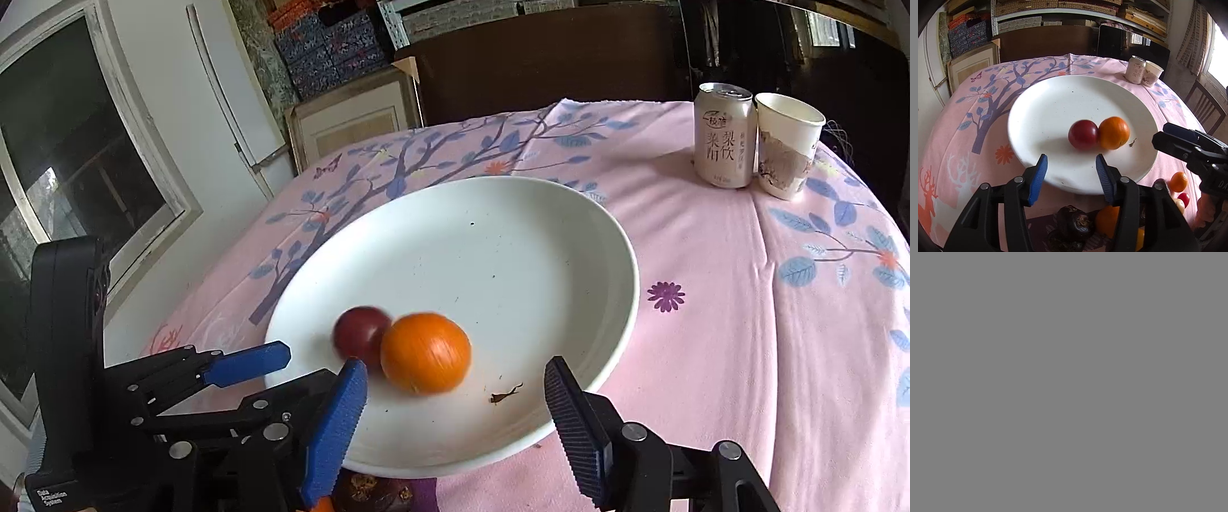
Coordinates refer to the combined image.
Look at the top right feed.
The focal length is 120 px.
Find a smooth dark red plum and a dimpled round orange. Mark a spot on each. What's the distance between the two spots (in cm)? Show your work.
Smooth dark red plum: at (1083, 134), depth ≈ 14.2 cm
Dimpled round orange: at (1113, 132), depth ≈ 14.2 cm
Difference in the image plane ≈ 3.9 cm
Depth difference = 14.2 − 14.2 = 0.0 cm
Total distance = √(difference in the image plane² + depth difference²) = √(3.9² + 0.0²) = 3.9 cm
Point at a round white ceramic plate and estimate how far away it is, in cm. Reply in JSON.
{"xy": [1042, 108], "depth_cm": 21.8}
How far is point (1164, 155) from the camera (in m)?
0.174
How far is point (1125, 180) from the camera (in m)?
0.072
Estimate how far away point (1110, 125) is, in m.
0.145
